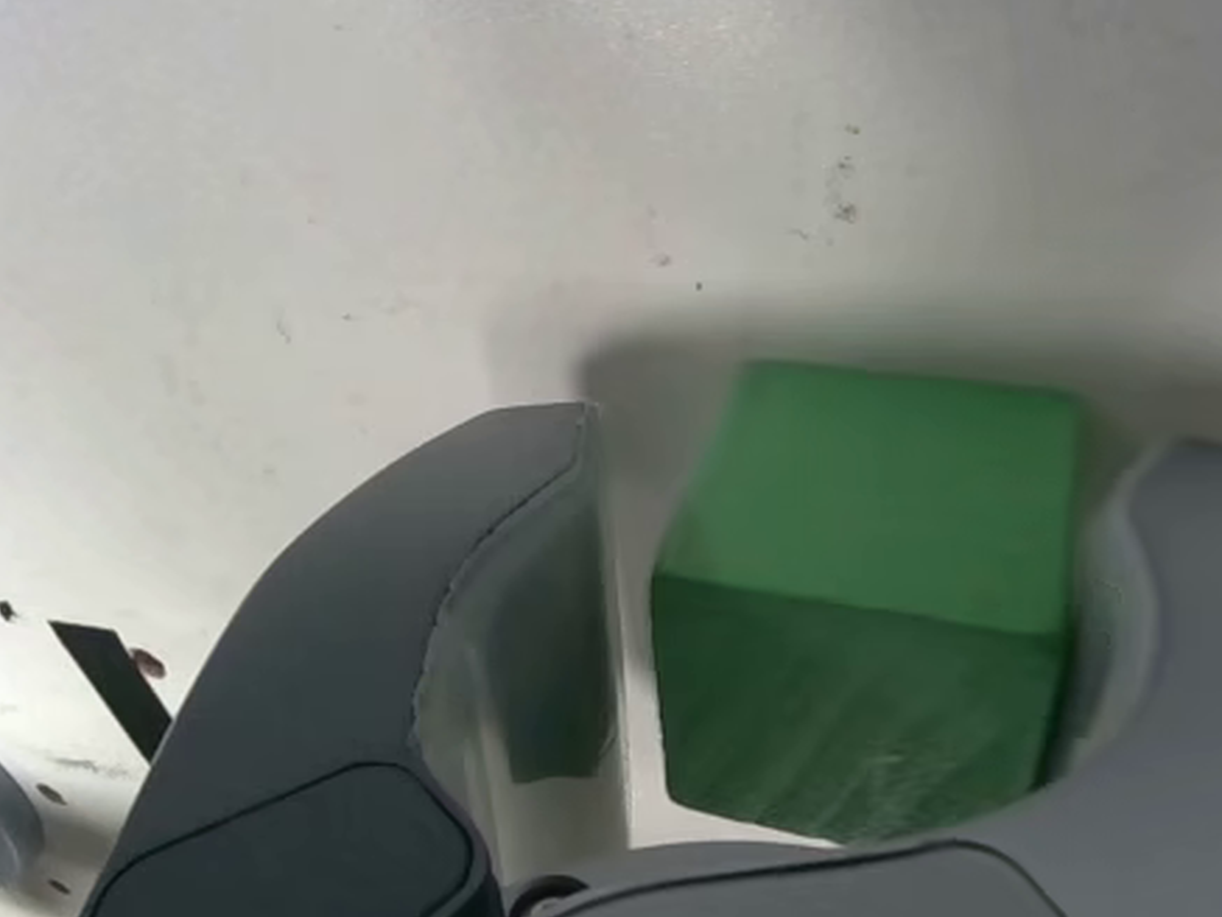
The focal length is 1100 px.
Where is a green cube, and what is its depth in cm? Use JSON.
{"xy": [862, 571], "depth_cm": 10.6}
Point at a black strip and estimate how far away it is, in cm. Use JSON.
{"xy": [99, 652], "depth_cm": 24.6}
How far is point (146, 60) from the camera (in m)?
0.139
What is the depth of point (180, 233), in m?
0.156
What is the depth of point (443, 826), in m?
0.070
